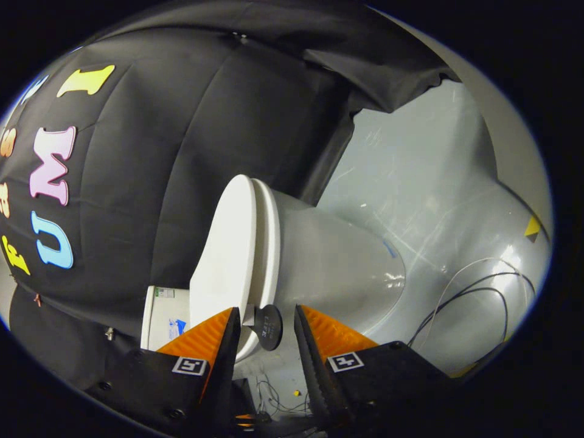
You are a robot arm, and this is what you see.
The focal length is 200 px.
**Question:** pixel (246, 135) further from lens than pixel (324, 154)
[A] No [B] Yes
**Answer:** A

**Question:** Tell me the distance from the viewpoint to pixel (99, 261).
[A] 182 cm [B] 55 cm [C] 100 cm
**Answer:** B

**Question:** Looking at this photo, what's the depth of pixel (114, 251)?
[A] 57 cm [B] 80 cm [C] 112 cm [D] 157 cm
**Answer:** A

**Question:** Along the viewing direction, how far away is pixel (137, 171)?
[A] 98 cm [B] 14 cm [C] 51 cm [D] 26 cm
**Answer:** C

**Question:** How far from the camera would you say pixel (101, 244) is?
[A] 100 cm [B] 28 cm [C] 15 cm [D] 53 cm
**Answer:** D

**Question:** So how far is pixel (246, 135) from pixel (101, 244)?
[A] 20 cm [B] 39 cm [C] 78 cm [D] 153 cm
**Answer:** C

